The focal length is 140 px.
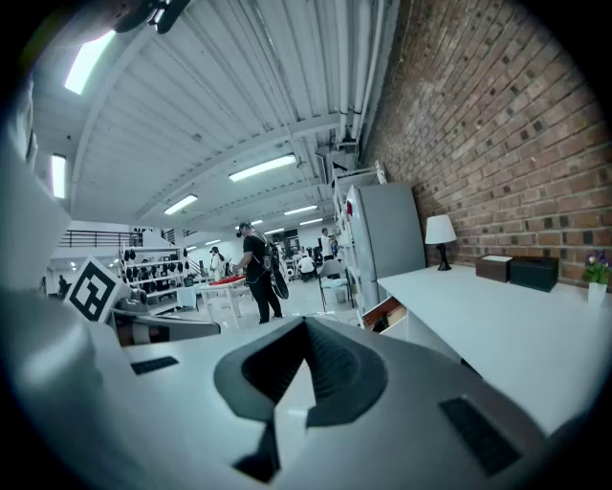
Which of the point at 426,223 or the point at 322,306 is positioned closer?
the point at 426,223

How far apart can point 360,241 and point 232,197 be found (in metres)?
3.87

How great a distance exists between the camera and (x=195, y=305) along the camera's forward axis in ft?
9.74

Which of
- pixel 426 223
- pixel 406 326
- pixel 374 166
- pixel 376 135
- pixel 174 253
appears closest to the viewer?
pixel 406 326

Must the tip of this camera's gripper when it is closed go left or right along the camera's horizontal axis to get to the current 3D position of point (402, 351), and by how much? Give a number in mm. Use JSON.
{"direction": "right", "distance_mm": 54}

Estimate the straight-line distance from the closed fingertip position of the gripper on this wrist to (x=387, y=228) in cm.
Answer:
125.7

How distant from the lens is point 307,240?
4.42 meters

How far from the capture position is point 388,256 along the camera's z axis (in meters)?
1.14

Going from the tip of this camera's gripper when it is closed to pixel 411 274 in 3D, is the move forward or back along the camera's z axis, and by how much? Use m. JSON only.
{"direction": "forward", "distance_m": 0.806}

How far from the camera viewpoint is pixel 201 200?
335.3cm

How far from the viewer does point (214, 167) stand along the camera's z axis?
83.32 inches

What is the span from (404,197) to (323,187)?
10.273 ft

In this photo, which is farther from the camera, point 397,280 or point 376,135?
point 376,135

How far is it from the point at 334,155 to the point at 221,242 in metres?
3.81

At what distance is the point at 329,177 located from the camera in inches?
130.52

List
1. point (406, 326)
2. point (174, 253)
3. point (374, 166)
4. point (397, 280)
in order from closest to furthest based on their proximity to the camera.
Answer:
point (406, 326) → point (397, 280) → point (374, 166) → point (174, 253)

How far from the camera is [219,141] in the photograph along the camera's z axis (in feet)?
5.87

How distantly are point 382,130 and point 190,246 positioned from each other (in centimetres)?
552.7

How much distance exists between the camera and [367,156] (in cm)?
213.3

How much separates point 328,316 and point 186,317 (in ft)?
10.91

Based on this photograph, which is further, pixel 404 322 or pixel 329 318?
pixel 329 318

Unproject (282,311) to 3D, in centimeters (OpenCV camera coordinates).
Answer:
(-49.0, 125.3, 257.3)

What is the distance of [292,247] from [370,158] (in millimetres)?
3171

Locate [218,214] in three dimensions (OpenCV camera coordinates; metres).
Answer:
(-2.839, -0.967, 4.079)

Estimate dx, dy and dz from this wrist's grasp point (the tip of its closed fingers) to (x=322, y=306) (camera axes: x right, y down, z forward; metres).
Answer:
(0.266, 1.061, 2.392)

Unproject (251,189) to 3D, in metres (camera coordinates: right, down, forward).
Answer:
(-1.521, -1.521, 3.597)

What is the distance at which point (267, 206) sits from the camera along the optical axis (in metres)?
4.25
